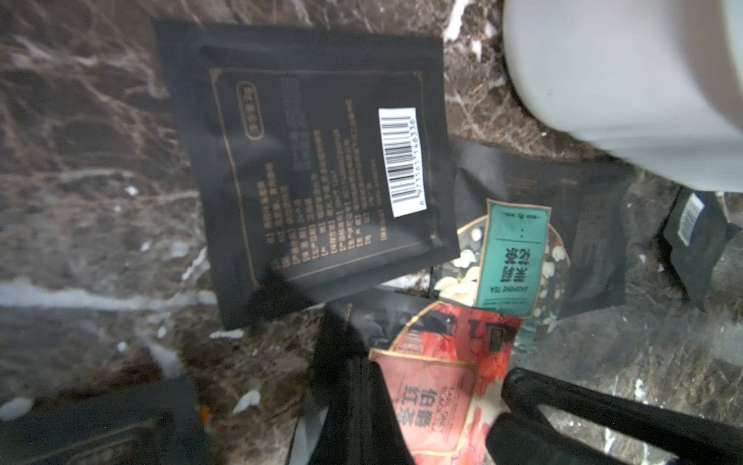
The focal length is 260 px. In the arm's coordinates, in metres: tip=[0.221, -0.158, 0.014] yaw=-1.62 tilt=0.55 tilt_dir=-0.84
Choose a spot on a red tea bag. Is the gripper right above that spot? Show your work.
Red tea bag: pixel (438, 386)
Going straight down, the gripper lands at: (363, 370)
Gap right in the image ≈ 0.027 m
Gap up in the image ≈ -0.009 m
Image right, in the arm's axes = (cos(yaw), sin(yaw)) = (cos(-1.62), sin(-1.62)) = (-0.049, -0.999)
Image up, in the arm's axes = (-sin(yaw), cos(yaw)) = (0.999, -0.049)
Move = gap right * image right + gap up * image up = 0.027 * (-0.049, -0.999) + (-0.009) * (0.999, -0.049) = (-0.010, -0.027) m
Goal = tip + move = (0.221, -0.158) + (-0.010, -0.027) = (0.211, -0.185) m
Distance to move = sqrt((-0.010)^2 + (-0.027)^2) = 0.029 m
Lined up (within 0.02 m)? 0.029 >= 0.02, so no
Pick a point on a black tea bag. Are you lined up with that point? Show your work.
Black tea bag: pixel (314, 161)
Going straight down, the gripper lands at: (363, 370)
Gap right in the image ≈ -0.017 m
Gap up in the image ≈ 0.070 m
Image right, in the arm's axes = (cos(yaw), sin(yaw)) = (cos(-1.62), sin(-1.62)) = (-0.049, -0.999)
Image up, in the arm's axes = (-sin(yaw), cos(yaw)) = (0.999, -0.049)
Move = gap right * image right + gap up * image up = -0.017 * (-0.049, -0.999) + 0.070 * (0.999, -0.049) = (0.071, 0.014) m
Goal = tip + move = (0.221, -0.158) + (0.071, 0.014) = (0.292, -0.144) m
Distance to move = sqrt(0.071^2 + 0.014^2) = 0.072 m
Lined up (within 0.02 m)? 0.072 >= 0.02, so no
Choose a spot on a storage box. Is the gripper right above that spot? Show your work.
Storage box: pixel (624, 81)
Going straight down, the gripper lands at: (363, 370)
Gap right in the image ≈ 0.070 m
Gap up in the image ≈ 0.092 m
Image right, in the arm's axes = (cos(yaw), sin(yaw)) = (cos(-1.62), sin(-1.62)) = (-0.049, -0.999)
Image up, in the arm's axes = (-sin(yaw), cos(yaw)) = (0.999, -0.049)
Move = gap right * image right + gap up * image up = 0.070 * (-0.049, -0.999) + 0.092 * (0.999, -0.049) = (0.088, -0.074) m
Goal = tip + move = (0.221, -0.158) + (0.088, -0.074) = (0.309, -0.232) m
Distance to move = sqrt(0.088^2 + (-0.074)^2) = 0.115 m
Lined up (within 0.02 m)? 0.115 >= 0.02, so no
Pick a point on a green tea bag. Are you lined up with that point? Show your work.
Green tea bag: pixel (511, 257)
Going straight down, the gripper lands at: (363, 370)
Gap right in the image ≈ 0.068 m
Gap up in the image ≈ 0.035 m
Image right, in the arm's axes = (cos(yaw), sin(yaw)) = (cos(-1.62), sin(-1.62)) = (-0.049, -0.999)
Image up, in the arm's axes = (-sin(yaw), cos(yaw)) = (0.999, -0.049)
Move = gap right * image right + gap up * image up = 0.068 * (-0.049, -0.999) + 0.035 * (0.999, -0.049) = (0.032, -0.070) m
Goal = tip + move = (0.221, -0.158) + (0.032, -0.070) = (0.253, -0.228) m
Distance to move = sqrt(0.032^2 + (-0.070)^2) = 0.077 m
Lined up (within 0.02 m)? 0.077 >= 0.02, so no
